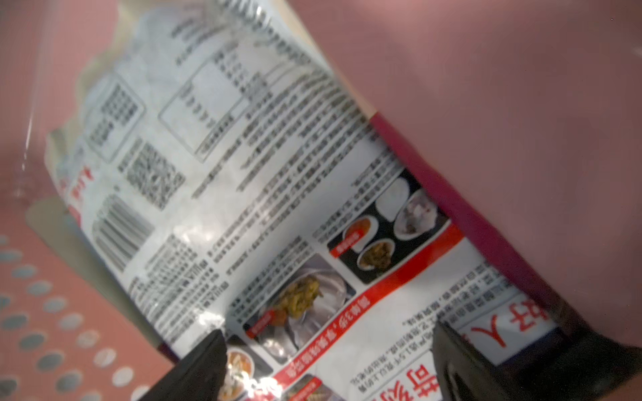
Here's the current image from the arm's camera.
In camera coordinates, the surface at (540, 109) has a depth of seventy-seven millimetres.
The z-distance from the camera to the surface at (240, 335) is ninety-four millimetres.
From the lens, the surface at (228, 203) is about eighty-three millimetres away.
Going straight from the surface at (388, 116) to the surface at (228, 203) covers sixty-eight millimetres.
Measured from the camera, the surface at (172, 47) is eighty-one millimetres away.
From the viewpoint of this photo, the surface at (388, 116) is eighty-nine millimetres away.
